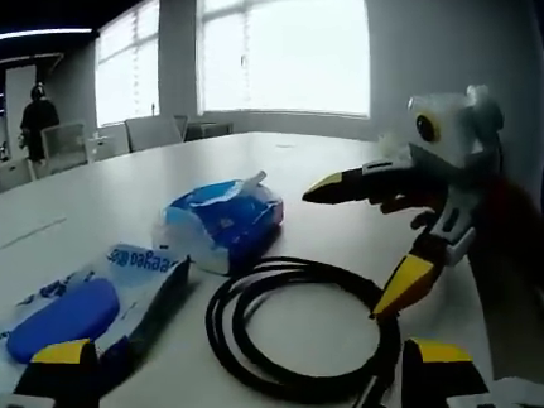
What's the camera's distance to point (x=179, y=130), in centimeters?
It's 193.8 cm away.
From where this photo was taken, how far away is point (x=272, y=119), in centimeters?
I'd say 238.6 cm.
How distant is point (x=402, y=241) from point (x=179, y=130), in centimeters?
About 195.5 cm.
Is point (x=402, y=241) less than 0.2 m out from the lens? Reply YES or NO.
NO
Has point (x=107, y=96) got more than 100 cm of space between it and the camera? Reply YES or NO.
YES
